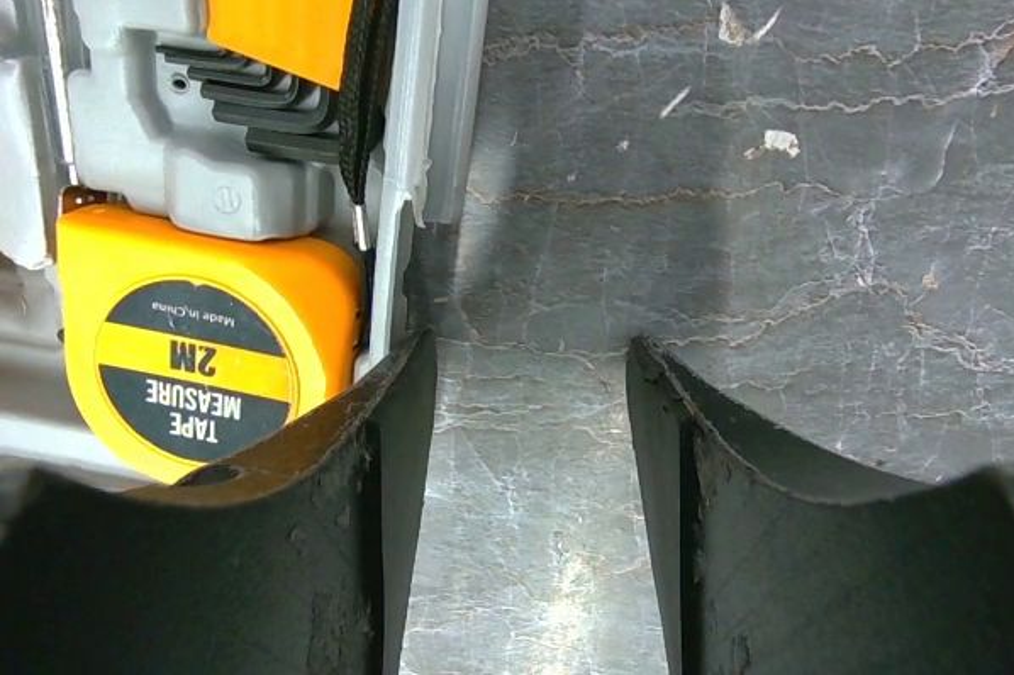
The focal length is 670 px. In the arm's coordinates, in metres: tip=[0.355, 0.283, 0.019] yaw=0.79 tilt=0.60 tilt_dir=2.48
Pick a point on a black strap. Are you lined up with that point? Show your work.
Black strap: at (370, 31)
Spot straight below the gripper: (532, 339)
Gap right in the image ~ -0.024 m
Gap up in the image ~ 0.067 m
Image right, in the arm's axes = (cos(yaw), sin(yaw)) = (cos(0.79), sin(0.79)) = (0.704, 0.710)
Image up, in the arm's axes = (-sin(yaw), cos(yaw)) = (-0.710, 0.704)
Move = gap right * image right + gap up * image up = -0.024 * (0.704, 0.710) + 0.067 * (-0.710, 0.704) = (-0.064, 0.030) m
Goal = tip + move = (0.355, 0.283) + (-0.064, 0.030) = (0.291, 0.313) m
Length of the move = sqrt((-0.064)**2 + 0.030**2) = 0.071 m
Lined up (within 0.02 m)? 0.071 >= 0.02, so no
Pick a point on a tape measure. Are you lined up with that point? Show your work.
Tape measure: at (206, 340)
Spot straight below the gripper: (532, 339)
Gap right in the image ~ -0.061 m
Gap up in the image ~ 0.009 m
Image right, in the arm's axes = (cos(yaw), sin(yaw)) = (cos(0.79), sin(0.79)) = (0.704, 0.710)
Image up, in the arm's axes = (-sin(yaw), cos(yaw)) = (-0.710, 0.704)
Move = gap right * image right + gap up * image up = -0.061 * (0.704, 0.710) + 0.009 * (-0.710, 0.704) = (-0.049, -0.037) m
Goal = tip + move = (0.355, 0.283) + (-0.049, -0.037) = (0.306, 0.246) m
Length of the move = sqrt((-0.049)**2 + (-0.037)**2) = 0.061 m
Lined up (within 0.02 m)? 0.061 >= 0.02, so no
